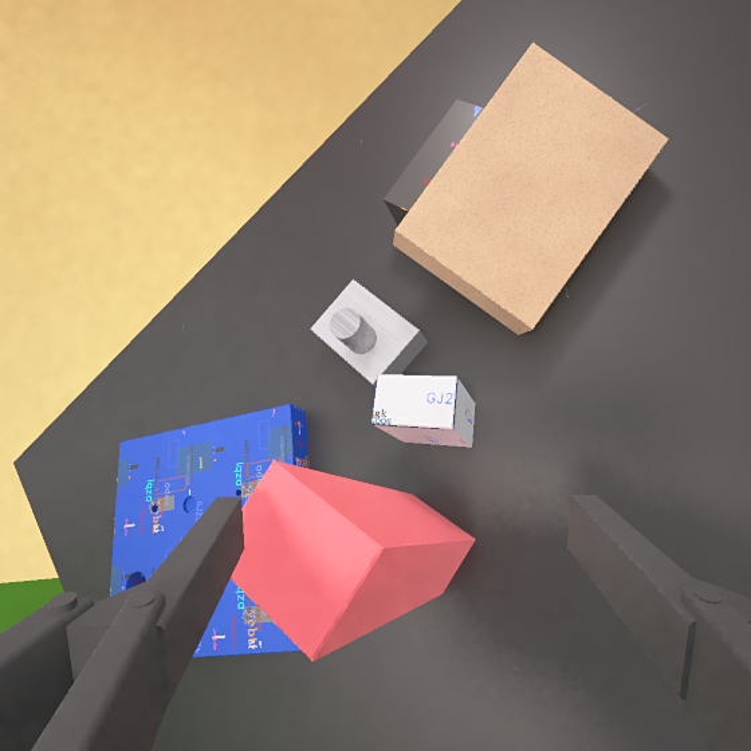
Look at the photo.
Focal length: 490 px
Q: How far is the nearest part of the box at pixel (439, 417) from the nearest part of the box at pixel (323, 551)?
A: 3.3 cm.
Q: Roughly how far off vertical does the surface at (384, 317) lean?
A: 90 degrees.
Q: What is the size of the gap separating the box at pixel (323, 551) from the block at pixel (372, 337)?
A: 7.2 cm.
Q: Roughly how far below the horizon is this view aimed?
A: 64 degrees.
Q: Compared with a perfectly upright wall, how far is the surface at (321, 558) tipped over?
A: 90 degrees.
